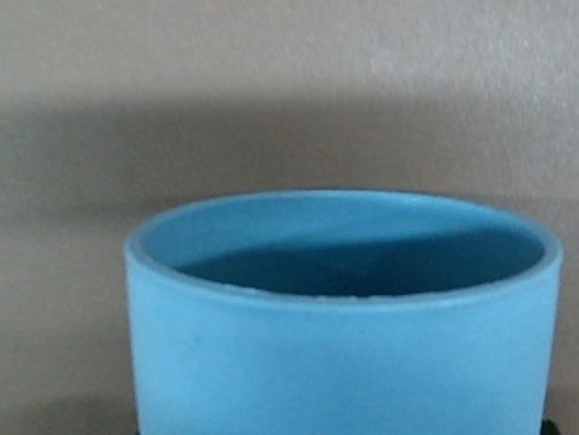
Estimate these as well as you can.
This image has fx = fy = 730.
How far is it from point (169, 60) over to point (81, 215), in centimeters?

about 4.1cm

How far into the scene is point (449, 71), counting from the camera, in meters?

about 0.157m

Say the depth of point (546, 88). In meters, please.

about 0.155m

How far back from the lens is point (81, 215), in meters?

about 0.172m

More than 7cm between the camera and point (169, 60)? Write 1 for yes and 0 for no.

1

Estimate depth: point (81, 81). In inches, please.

about 6.6in

